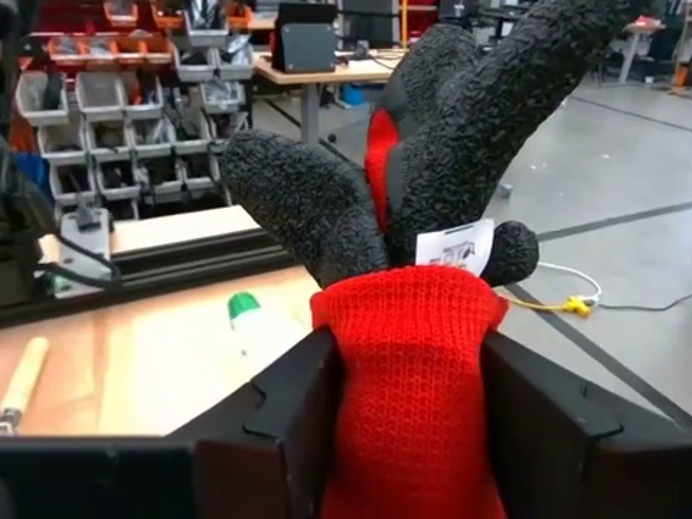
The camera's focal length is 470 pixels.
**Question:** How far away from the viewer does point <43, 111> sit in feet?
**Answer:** 5.8 feet

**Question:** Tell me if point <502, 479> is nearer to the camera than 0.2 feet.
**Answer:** no

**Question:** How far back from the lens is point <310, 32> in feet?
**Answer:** 6.4 feet

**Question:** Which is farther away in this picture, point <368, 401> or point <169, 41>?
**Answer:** point <169, 41>

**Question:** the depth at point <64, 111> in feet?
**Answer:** 5.8 feet

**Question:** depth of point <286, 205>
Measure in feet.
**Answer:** 0.4 feet

